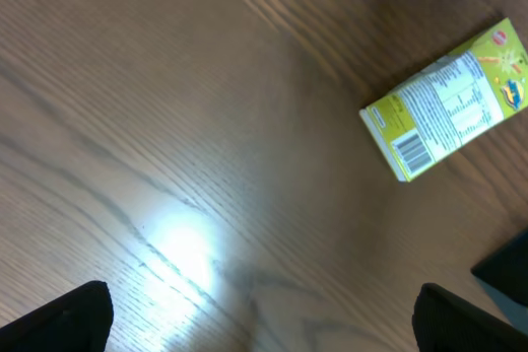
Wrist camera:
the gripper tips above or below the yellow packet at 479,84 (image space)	Below.
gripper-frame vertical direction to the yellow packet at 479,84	Up.
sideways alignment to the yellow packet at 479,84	19.4 centimeters right.
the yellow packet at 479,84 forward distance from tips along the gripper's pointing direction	22.6 centimeters.
